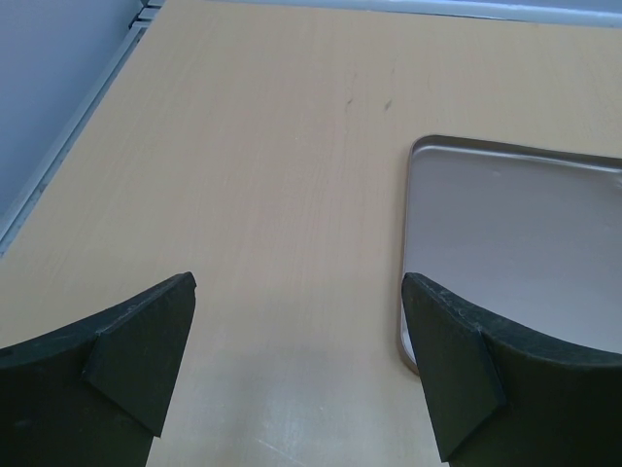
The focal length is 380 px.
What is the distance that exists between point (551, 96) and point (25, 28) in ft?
1.467

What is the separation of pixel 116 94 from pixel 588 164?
1.326 feet

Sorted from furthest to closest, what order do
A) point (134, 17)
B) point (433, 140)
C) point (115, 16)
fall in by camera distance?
point (134, 17)
point (115, 16)
point (433, 140)

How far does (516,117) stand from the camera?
324mm

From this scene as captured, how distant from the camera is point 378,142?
12.18 inches

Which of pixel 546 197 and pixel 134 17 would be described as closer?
pixel 546 197

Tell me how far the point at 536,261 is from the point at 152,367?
9.46 inches

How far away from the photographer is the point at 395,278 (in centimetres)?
24.5

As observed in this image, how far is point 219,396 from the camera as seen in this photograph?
8.18 inches

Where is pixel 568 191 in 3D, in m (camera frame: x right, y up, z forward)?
(0.189, 0.036, 0.280)

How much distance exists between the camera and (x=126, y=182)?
0.950 feet

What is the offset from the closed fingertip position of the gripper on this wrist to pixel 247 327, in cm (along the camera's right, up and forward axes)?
(-3.4, -3.7, 7.9)

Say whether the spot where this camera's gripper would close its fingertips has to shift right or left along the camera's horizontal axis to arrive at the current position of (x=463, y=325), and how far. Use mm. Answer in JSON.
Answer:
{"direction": "right", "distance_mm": 42}

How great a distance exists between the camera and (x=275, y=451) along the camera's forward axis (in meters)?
0.193

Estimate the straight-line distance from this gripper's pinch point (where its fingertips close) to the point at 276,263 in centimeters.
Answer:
10.4

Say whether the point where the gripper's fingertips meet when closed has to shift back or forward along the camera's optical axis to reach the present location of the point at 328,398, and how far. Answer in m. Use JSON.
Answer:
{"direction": "forward", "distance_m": 0.058}

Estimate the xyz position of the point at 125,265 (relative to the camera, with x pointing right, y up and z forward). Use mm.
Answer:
(-125, -17, 252)

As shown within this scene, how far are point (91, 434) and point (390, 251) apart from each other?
0.203 m

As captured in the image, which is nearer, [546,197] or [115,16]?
[546,197]

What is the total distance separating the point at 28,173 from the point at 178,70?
0.521 ft

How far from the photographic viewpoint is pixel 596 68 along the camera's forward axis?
358 mm

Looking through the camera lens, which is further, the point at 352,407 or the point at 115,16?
the point at 115,16

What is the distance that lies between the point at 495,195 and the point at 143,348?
0.259m

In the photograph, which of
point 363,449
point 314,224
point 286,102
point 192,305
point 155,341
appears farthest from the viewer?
point 286,102

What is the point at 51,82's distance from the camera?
32.9cm

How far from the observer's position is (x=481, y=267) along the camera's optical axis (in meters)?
0.248

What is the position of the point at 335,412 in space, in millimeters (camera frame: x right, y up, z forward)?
(12, -93, 203)
